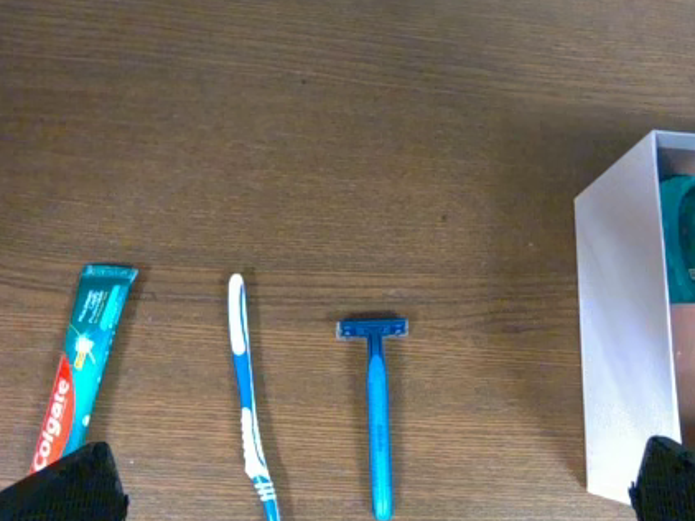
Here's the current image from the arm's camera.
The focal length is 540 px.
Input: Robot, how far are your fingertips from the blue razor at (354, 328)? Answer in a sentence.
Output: Distance from the claw tips to the blue razor at (354, 328) is estimated at 0.227 m.
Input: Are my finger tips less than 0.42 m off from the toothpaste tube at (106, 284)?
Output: Yes
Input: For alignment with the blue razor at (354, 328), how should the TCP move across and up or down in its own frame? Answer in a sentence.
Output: To center the blue razor at (354, 328) on the tool axis, the gripper moves 0.017 m to the left and 0.095 m down.
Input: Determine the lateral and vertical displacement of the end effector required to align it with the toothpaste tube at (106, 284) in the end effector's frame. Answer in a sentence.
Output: To line the gripper up with the toothpaste tube at (106, 284) in its own frame, it should move 0.162 m to the left and 0.067 m down.
